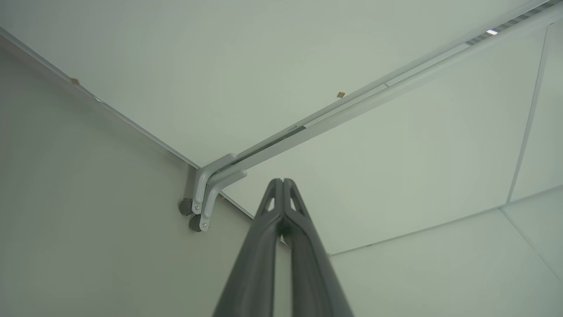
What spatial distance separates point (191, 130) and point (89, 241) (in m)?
0.380

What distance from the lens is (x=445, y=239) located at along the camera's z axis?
3.320 feet

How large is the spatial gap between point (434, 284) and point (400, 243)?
0.226m

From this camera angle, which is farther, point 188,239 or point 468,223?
point 468,223

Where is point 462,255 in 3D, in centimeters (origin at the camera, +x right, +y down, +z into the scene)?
(82.3, 46.5, 93.2)

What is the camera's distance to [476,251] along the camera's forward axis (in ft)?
2.995

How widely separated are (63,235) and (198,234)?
1.313 ft

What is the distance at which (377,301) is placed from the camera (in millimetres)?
1008

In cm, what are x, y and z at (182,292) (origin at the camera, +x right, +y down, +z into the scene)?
(-30.5, 43.3, 65.0)

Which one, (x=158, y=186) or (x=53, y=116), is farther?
(x=158, y=186)

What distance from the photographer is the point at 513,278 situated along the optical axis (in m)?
0.786

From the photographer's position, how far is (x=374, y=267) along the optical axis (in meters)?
1.111

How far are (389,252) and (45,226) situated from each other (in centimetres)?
132.9

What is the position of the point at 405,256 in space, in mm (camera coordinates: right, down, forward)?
(627, 521, 1063)

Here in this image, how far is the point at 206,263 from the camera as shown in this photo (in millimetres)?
779

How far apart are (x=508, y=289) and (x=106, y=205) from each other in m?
1.439

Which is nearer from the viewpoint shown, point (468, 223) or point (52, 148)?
point (52, 148)

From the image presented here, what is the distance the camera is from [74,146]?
22.09 inches

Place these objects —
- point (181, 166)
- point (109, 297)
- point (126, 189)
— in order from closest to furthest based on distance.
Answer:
point (109, 297)
point (126, 189)
point (181, 166)

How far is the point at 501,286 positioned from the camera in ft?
2.595

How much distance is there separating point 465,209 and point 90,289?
139.2 centimetres

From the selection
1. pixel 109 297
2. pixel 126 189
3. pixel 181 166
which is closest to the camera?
pixel 109 297

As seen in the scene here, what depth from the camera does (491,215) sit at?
965 mm
